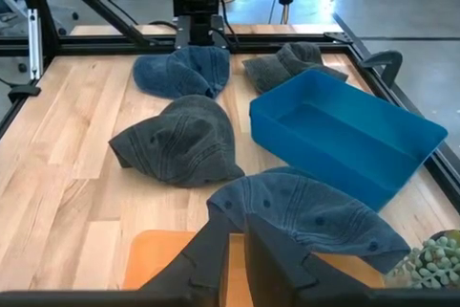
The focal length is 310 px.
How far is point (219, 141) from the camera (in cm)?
46.4
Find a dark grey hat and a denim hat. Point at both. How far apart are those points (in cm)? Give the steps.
Dark grey hat: at (271, 70), depth ~ 64.0 cm
Denim hat: at (326, 220), depth ~ 32.2 cm
Difference in the image plane ~ 26.4 cm
Depth difference = 64.0 - 32.2 = 31.8 cm
Distance = sqrt(difference in the image plane**2 + depth difference**2) = sqrt(26.4**2 + 31.8**2) = 41.3 cm
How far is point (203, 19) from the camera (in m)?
0.71
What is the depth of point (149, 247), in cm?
39.4
